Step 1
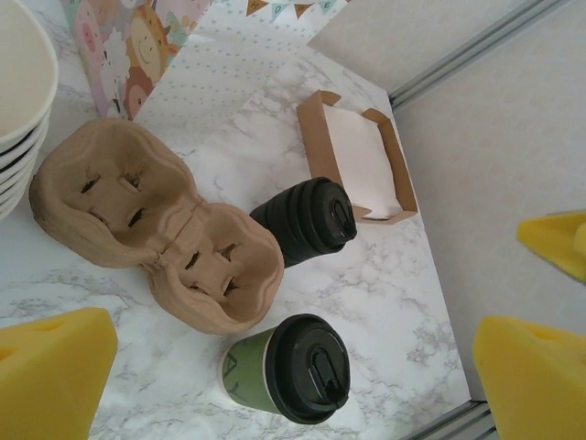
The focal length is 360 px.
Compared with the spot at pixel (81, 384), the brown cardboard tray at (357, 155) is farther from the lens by 54cm.
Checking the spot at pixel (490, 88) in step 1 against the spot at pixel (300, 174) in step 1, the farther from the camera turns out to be the spot at pixel (490, 88) in step 1.
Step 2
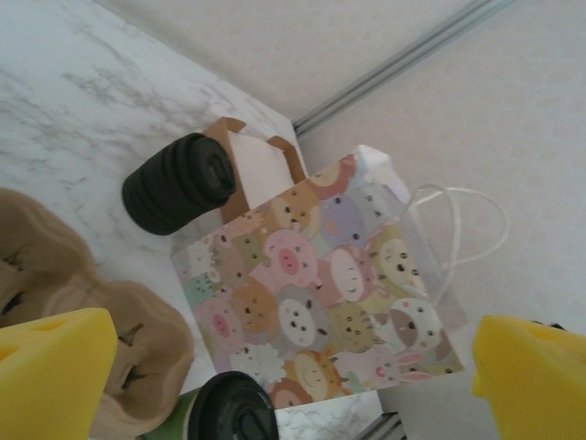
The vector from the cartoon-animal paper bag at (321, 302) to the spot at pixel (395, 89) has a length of 68cm.
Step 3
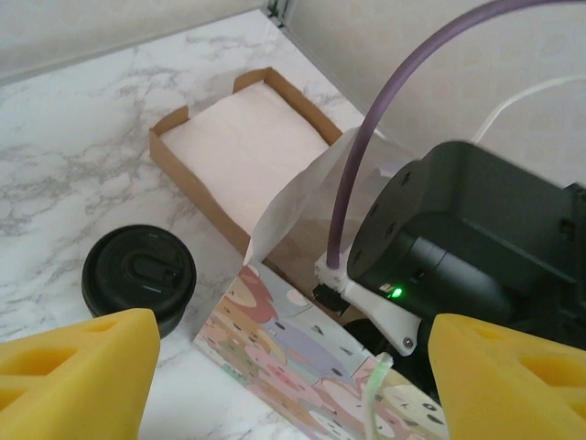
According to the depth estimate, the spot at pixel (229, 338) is 27cm from the camera.
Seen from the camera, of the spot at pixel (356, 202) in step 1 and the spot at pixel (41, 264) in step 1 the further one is the spot at pixel (356, 202) in step 1.
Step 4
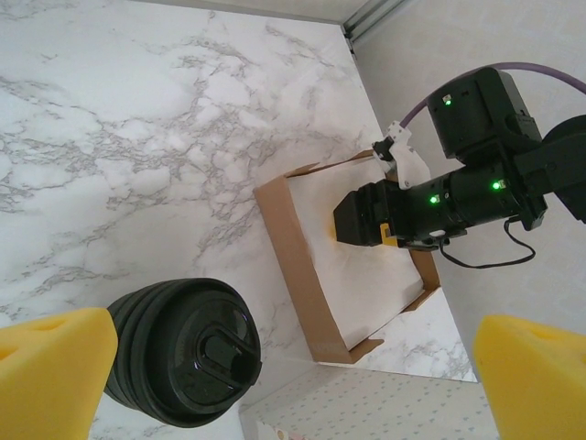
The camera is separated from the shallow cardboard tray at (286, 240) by 38cm.
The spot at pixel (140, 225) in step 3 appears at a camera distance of 31cm.
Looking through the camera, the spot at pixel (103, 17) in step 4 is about 34cm away.
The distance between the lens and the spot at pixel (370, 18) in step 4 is 61cm.
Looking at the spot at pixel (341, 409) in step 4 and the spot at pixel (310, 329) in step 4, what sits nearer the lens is the spot at pixel (341, 409) in step 4.
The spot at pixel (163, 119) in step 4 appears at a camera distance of 35cm.
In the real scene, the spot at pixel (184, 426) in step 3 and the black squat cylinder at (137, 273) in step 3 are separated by 17cm, point to point.
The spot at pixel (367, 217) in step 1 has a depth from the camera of 61cm.
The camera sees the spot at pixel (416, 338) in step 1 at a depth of 62cm.
